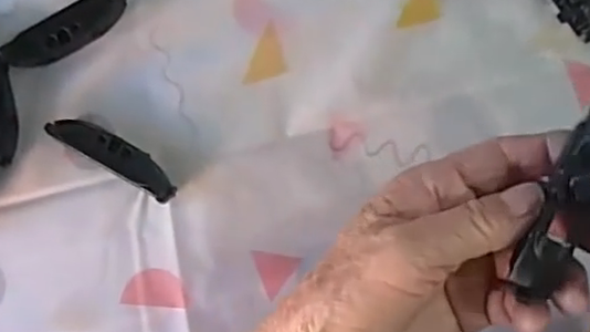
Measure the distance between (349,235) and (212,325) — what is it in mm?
131

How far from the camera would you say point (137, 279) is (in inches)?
14.97

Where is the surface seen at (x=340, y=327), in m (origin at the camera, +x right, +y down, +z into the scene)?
(0.017, 0.060, 0.257)

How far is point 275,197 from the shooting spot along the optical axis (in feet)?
1.242

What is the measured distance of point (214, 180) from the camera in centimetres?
38.1

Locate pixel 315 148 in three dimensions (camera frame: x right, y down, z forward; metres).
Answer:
(0.011, -0.009, 0.379)

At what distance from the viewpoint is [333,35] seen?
381 mm

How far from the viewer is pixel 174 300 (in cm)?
37.3

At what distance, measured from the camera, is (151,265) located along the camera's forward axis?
1.248 ft

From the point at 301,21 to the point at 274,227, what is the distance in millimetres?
114

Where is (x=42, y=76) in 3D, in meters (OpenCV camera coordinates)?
(-0.146, -0.051, 0.403)

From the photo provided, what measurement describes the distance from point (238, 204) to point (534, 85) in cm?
16.9

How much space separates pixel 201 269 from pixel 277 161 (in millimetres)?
72

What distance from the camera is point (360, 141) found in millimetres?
376

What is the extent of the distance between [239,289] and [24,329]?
0.125 meters

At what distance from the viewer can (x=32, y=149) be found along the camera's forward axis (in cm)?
39.5

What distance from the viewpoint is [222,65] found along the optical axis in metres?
0.391

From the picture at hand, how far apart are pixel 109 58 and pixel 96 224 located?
9.6 cm
